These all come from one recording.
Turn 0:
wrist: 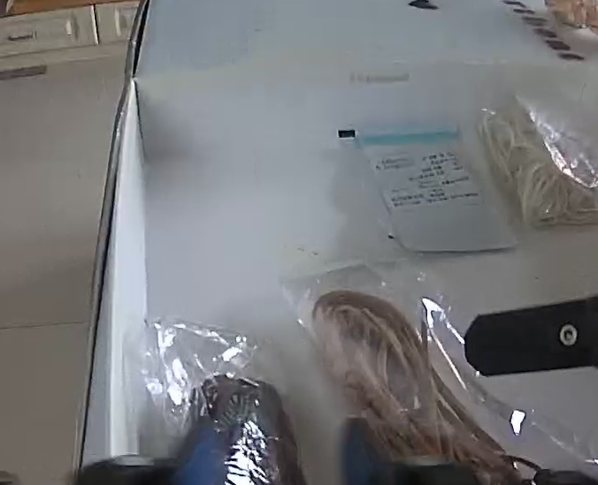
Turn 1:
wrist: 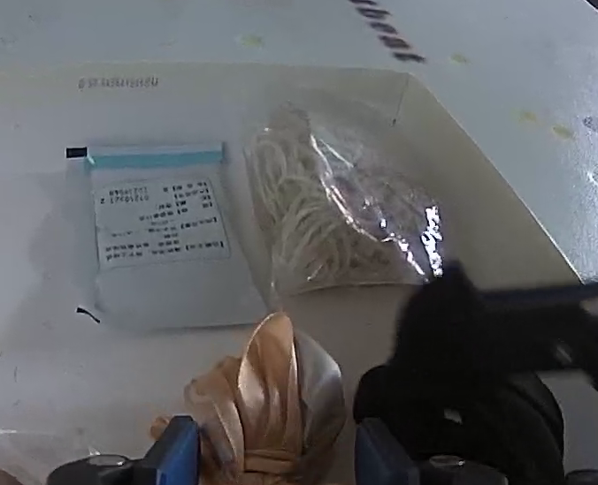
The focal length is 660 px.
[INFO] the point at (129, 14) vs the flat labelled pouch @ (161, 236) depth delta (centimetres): 18
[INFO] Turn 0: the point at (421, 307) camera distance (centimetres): 28
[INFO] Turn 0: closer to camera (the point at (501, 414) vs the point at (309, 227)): point at (501, 414)
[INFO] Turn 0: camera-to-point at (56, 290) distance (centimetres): 133
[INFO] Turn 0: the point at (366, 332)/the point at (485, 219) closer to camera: point at (366, 332)
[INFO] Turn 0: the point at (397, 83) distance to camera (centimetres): 36
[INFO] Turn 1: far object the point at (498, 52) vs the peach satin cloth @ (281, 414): point at (498, 52)
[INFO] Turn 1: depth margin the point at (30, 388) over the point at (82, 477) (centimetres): 10
